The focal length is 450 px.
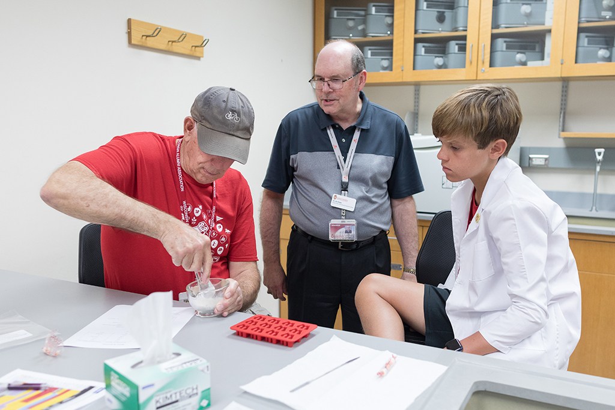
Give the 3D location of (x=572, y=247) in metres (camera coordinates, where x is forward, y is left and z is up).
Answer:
(2.30, -1.37, -0.22)

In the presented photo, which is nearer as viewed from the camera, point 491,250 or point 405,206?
point 491,250

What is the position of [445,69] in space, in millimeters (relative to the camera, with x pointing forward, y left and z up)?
(2930, -911, 893)

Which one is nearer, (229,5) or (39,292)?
(39,292)

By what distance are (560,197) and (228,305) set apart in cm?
264

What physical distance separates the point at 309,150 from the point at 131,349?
1214 mm

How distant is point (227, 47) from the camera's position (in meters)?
2.56

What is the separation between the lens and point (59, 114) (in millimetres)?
1706

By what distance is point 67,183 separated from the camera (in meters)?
1.04

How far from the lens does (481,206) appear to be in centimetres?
125

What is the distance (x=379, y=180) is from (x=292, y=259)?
0.53 m

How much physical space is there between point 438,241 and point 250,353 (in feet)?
3.52

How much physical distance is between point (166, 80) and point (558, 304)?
1905 mm

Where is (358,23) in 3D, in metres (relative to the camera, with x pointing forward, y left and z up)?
(3.22, -0.37, 1.32)

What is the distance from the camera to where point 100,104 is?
1866 millimetres

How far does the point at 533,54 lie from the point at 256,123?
1.75 metres

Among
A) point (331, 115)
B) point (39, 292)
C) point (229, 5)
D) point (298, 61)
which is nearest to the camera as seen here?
point (39, 292)

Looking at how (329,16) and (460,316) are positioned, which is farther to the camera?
(329,16)

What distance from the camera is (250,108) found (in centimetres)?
133

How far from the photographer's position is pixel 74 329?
0.98 metres

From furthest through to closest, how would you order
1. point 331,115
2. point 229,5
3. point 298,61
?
1. point 298,61
2. point 229,5
3. point 331,115

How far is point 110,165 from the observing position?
1222 mm

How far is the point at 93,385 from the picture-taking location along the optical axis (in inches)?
29.8
